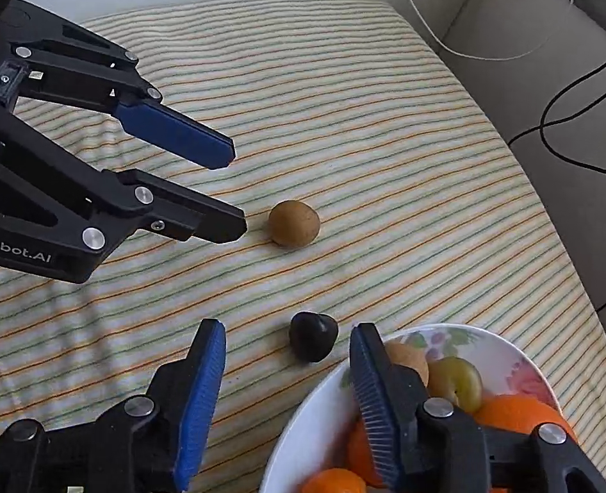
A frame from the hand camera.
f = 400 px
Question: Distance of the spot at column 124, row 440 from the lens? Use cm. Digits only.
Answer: 6.3

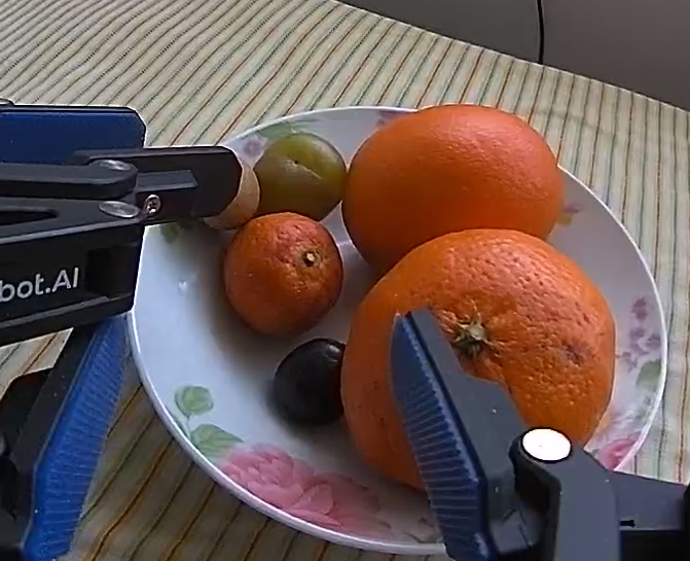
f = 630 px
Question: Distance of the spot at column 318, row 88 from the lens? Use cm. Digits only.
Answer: 31.5

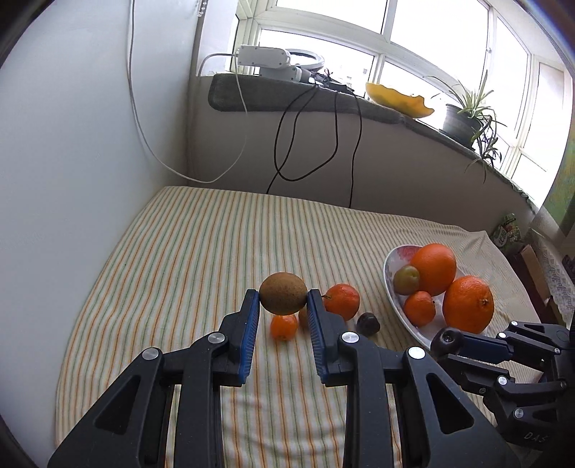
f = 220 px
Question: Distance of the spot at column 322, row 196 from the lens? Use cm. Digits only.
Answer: 52.5

